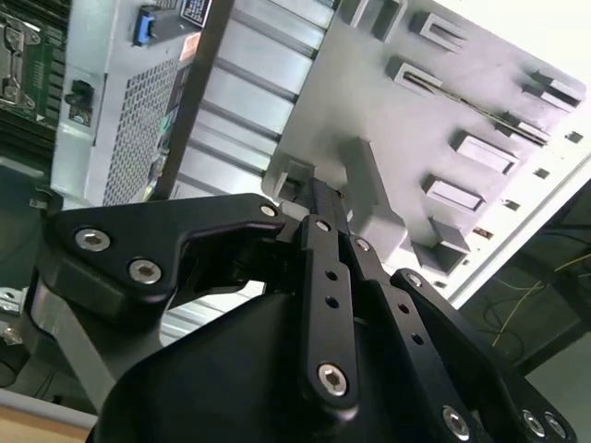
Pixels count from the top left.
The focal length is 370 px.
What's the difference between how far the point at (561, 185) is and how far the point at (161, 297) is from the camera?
28.6 centimetres

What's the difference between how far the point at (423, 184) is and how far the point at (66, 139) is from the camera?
18.3 centimetres

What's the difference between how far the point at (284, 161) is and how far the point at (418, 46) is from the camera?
5.4 centimetres

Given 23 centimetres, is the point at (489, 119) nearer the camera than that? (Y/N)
N

